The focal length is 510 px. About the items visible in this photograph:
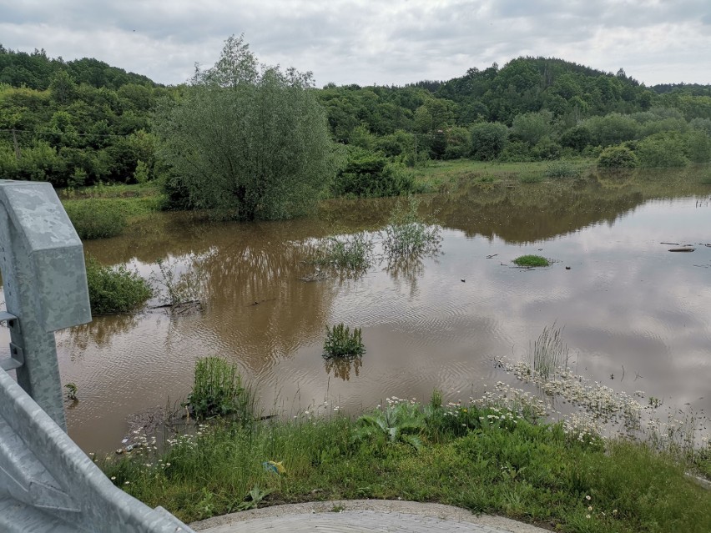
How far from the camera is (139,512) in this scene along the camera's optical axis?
991mm

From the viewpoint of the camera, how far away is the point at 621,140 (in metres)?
61.4

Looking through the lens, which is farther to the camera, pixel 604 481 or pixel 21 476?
pixel 604 481

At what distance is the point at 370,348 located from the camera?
9.91m

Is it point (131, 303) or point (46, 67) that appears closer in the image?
point (131, 303)

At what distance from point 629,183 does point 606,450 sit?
1534 inches

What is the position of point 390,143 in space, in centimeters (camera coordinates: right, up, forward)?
(341, 1216, 5059)

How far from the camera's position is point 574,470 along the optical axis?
4914 mm

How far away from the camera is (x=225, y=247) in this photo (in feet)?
62.7

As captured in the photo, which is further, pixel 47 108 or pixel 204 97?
pixel 47 108

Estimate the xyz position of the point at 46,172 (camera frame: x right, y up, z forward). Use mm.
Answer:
(-19407, 5919, 32250)

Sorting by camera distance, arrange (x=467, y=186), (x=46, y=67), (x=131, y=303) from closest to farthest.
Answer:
(x=131, y=303) < (x=467, y=186) < (x=46, y=67)

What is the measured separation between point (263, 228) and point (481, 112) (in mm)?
63996

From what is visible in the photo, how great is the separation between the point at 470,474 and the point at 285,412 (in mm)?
3284

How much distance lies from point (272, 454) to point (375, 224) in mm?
18326

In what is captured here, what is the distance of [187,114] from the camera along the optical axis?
21969mm

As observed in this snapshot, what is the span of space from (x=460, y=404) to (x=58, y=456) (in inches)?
247

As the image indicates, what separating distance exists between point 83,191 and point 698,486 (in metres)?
34.3

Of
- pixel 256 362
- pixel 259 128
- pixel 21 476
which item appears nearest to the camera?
pixel 21 476

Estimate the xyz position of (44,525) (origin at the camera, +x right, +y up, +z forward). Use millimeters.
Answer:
(-741, -619, 1226)

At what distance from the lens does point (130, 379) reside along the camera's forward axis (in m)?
8.80

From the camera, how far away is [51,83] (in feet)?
150

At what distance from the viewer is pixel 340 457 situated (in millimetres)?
5367
